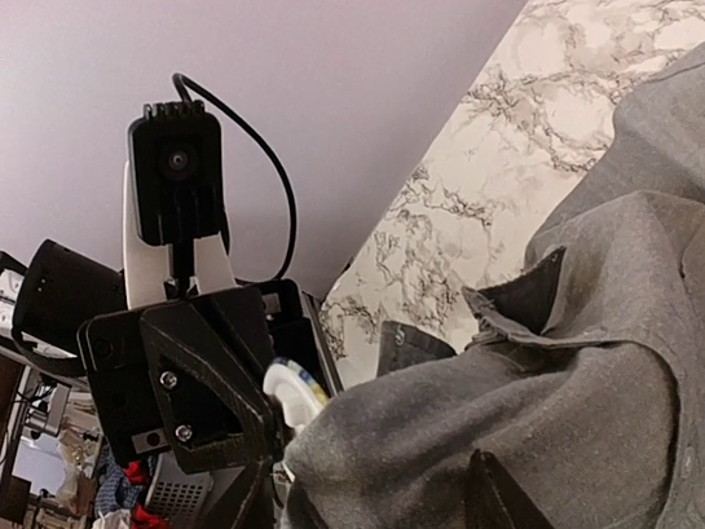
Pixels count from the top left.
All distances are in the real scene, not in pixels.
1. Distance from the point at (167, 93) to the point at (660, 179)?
52.2 cm.
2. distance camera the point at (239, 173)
56.3 cm.
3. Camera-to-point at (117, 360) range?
15.3 cm.
